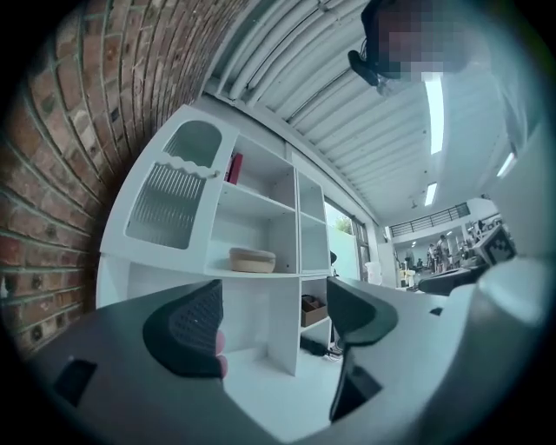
Compared with the spot at (162, 178), is the spot at (364, 278) farther from the camera? Yes or no? yes
Compared with the spot at (377, 116), is the spot at (380, 181) farther from the camera? Yes or no? yes
Compared with the spot at (248, 109), is the spot at (335, 317) farther from the camera? Yes or no? no
What is the depth value of the spot at (294, 119)? 133.3 cm
Estimate the real-world distance between the spot at (364, 278) and the spot at (335, 317). 361.5 cm
